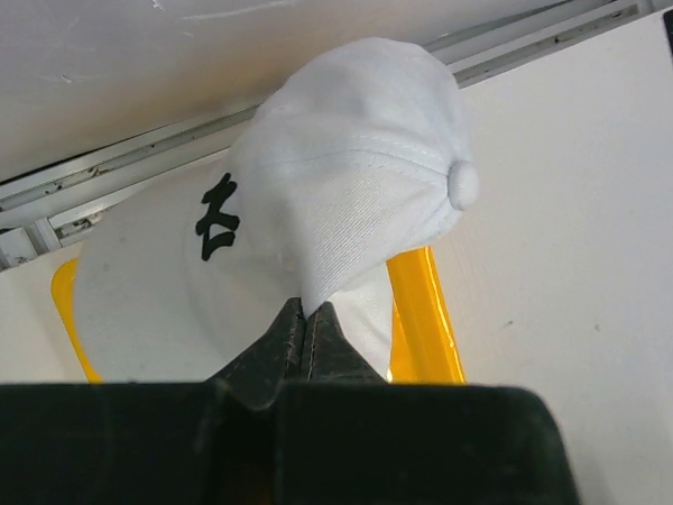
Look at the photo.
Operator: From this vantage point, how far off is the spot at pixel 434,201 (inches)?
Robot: It's about 6.1 in away.
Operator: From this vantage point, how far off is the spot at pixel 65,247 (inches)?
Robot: It's about 12.8 in away.
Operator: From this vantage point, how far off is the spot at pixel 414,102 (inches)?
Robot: It's about 6.3 in away.
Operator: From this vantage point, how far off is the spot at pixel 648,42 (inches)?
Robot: It's about 16.9 in away.
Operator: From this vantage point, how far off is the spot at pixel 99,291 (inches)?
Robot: It's about 7.9 in away.
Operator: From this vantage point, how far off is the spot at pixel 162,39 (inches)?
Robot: It's about 7.7 in away.
